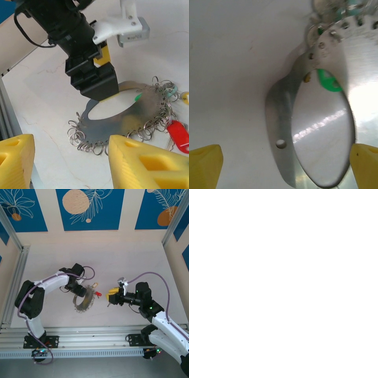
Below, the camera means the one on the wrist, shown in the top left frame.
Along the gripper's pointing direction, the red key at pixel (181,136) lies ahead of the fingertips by 12.1 cm.
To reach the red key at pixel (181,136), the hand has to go right.
